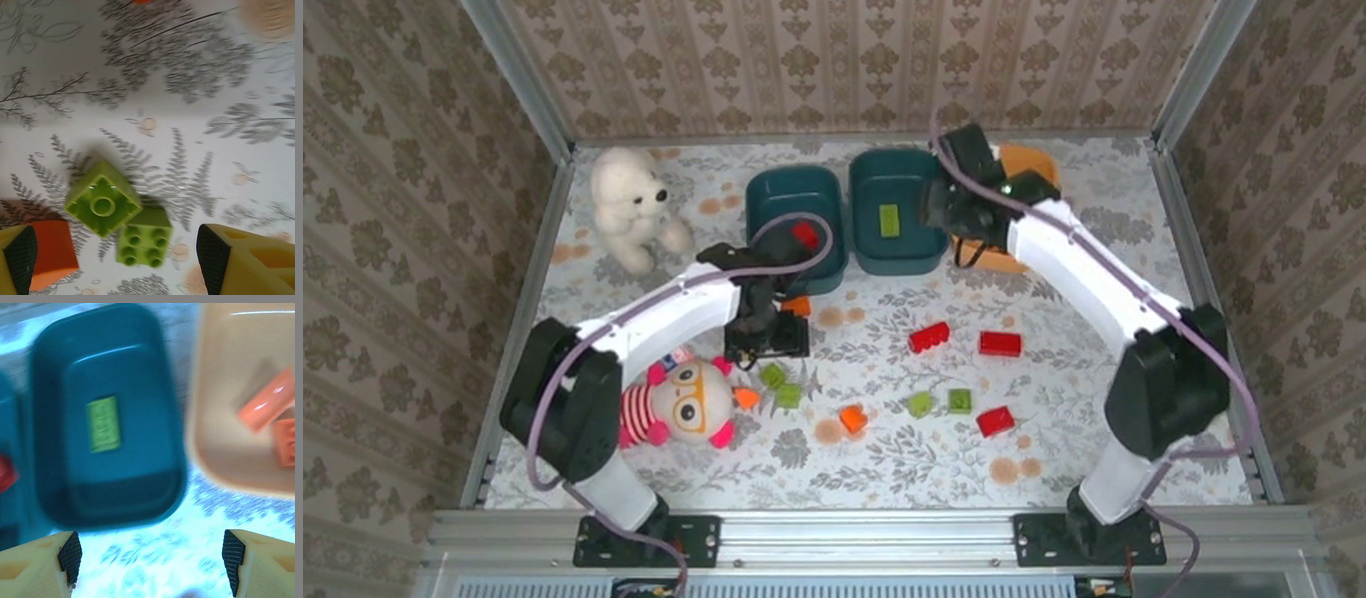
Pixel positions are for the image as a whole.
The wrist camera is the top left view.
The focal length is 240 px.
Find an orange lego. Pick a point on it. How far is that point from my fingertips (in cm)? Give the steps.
Where the fingertips would meet: at (116, 235), depth: about 9.4 cm
Orange lego: at (52, 253), depth: about 13.9 cm
Ahead = object depth - fingertip depth = 13.9 - 9.4 = 4.5 cm
Right of the fingertips: about -3.7 cm
Down from the fingertips: about 2.7 cm
Total distance = sqrt(ahead^2 + right^2 + down^2) = sqrt(4.5^2 + (-3.7)^2 + 2.7^2) = 6.4 cm
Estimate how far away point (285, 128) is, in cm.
14.5
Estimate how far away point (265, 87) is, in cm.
13.5
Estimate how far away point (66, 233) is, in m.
0.155
